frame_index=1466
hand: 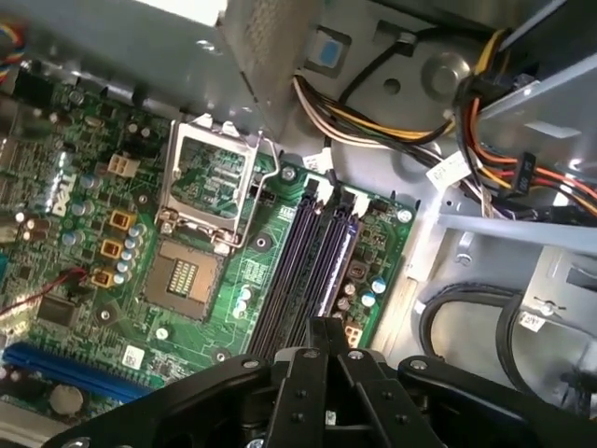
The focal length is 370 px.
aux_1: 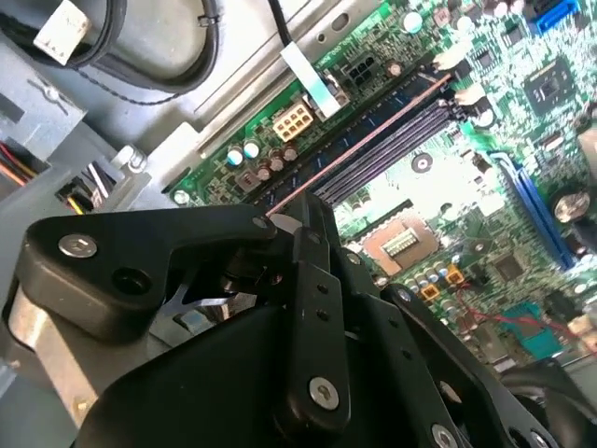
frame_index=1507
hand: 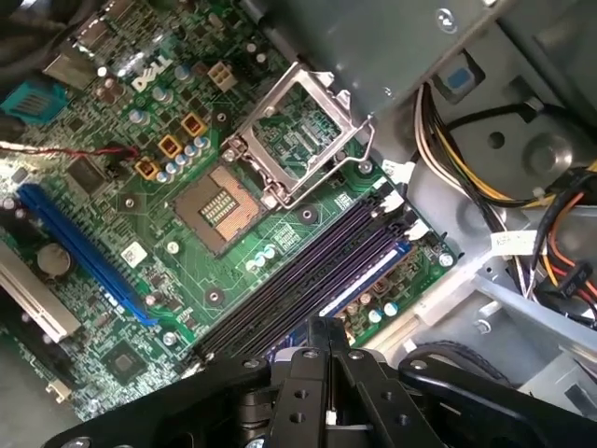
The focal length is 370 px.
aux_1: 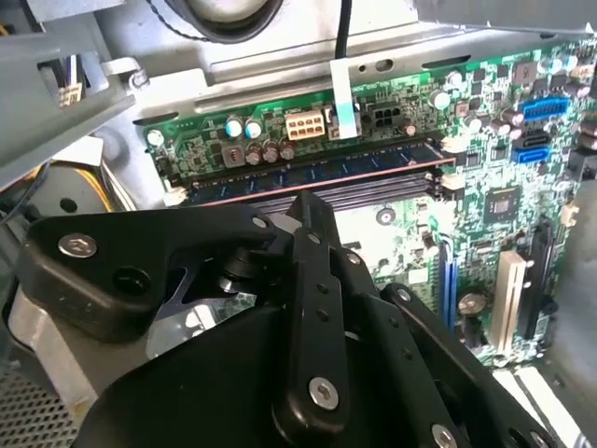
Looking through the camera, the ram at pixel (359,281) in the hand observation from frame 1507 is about 19.5 centimeters away.
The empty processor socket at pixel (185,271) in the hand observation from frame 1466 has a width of 4.2 centimeters.
